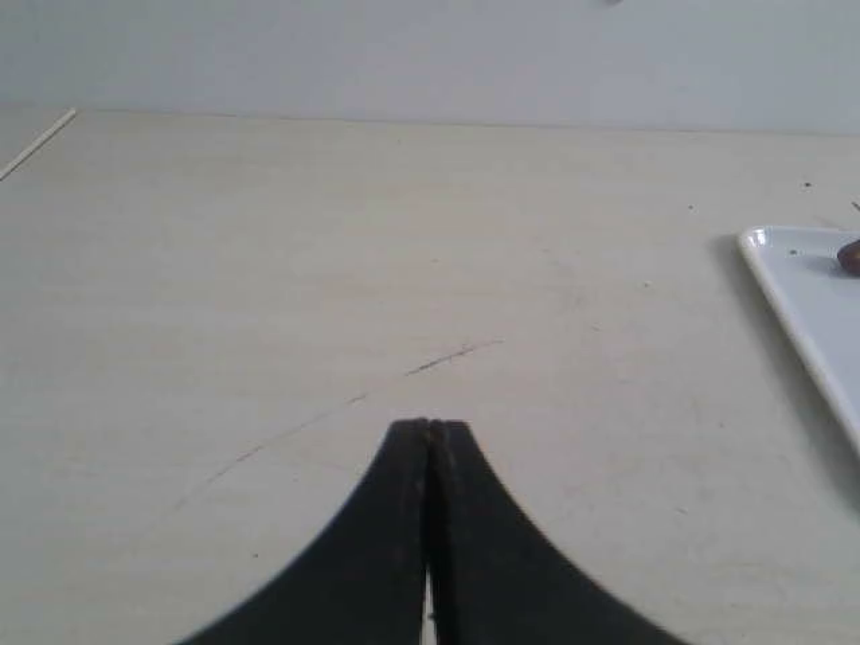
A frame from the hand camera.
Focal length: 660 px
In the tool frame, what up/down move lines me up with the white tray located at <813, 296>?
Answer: The gripper's vertical error to the white tray located at <813, 296>, expressed in its own frame, is 9 cm down.
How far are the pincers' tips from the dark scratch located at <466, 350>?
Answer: 29 cm from the fingertips.
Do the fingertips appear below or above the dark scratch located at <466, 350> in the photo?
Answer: In the photo, the fingertips are below the dark scratch located at <466, 350>.
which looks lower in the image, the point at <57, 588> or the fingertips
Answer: In the image, the point at <57, 588> appears lower than the fingertips.
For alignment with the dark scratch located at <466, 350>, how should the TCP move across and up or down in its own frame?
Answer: It's 2 cm to the right and 10 cm down in the gripper's frame.
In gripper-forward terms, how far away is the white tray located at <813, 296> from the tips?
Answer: 31 cm in the pointing direction.
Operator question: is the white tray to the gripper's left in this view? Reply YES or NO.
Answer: NO
